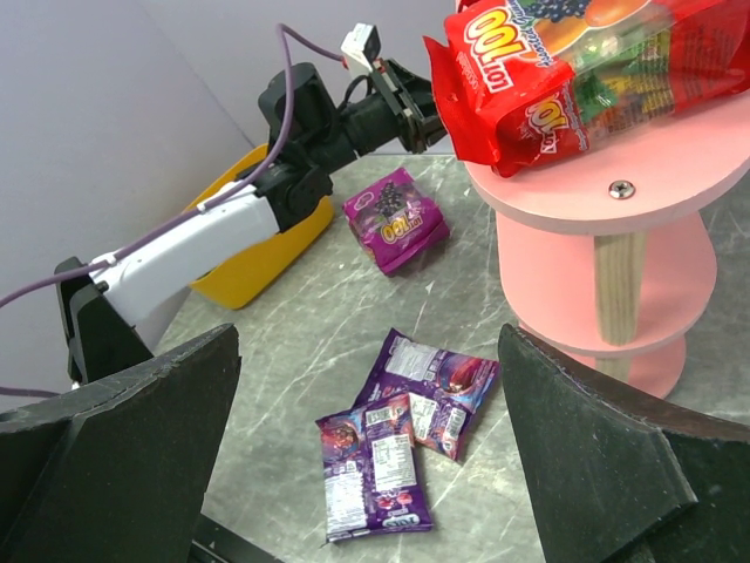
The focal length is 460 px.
Query: On a centred gripper, which side is a bumper pad against the screw located at (621,190) least needed, left or right?
a) right b) left
Result: b
Query: Does the left half of the photo contain less or more of the red bag located at (540,79) than the right half?
a) more b) less
Result: b
Query: Should the gripper head left in the camera's view if it wants to get sideways closer to the screw located at (621,190)?
a) no b) yes
Result: a
